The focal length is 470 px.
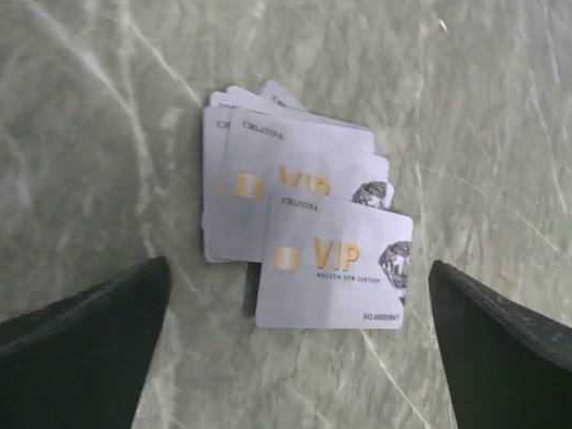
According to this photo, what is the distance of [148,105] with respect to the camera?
6.11 inches

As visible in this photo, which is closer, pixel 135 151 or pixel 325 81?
pixel 135 151

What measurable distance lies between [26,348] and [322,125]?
14.2 cm

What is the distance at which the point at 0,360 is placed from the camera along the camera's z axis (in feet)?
0.25

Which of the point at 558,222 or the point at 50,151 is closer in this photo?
the point at 50,151

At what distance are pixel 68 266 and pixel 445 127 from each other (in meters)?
0.20

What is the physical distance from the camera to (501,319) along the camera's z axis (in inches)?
3.66

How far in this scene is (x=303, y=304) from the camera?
19.2 centimetres

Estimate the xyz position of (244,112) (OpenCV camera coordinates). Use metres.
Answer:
(-0.015, -0.037, 0.173)

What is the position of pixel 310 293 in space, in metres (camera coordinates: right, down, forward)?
(0.011, 0.033, 0.194)

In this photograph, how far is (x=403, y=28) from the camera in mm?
235

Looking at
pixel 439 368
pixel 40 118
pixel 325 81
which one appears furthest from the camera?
pixel 439 368

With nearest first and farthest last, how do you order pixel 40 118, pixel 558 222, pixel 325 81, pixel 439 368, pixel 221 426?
1. pixel 40 118
2. pixel 221 426
3. pixel 325 81
4. pixel 439 368
5. pixel 558 222

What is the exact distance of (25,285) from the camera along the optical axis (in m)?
0.13

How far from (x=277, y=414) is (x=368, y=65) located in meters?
0.16

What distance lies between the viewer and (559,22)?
35.4cm

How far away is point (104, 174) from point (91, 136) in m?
0.01

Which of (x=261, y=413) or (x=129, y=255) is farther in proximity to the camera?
(x=261, y=413)

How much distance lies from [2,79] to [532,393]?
147mm

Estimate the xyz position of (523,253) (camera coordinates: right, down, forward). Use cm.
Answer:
(16.5, 2.7, 31.4)

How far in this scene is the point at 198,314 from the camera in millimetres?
165

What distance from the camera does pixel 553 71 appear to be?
346 mm

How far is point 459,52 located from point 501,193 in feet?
0.31
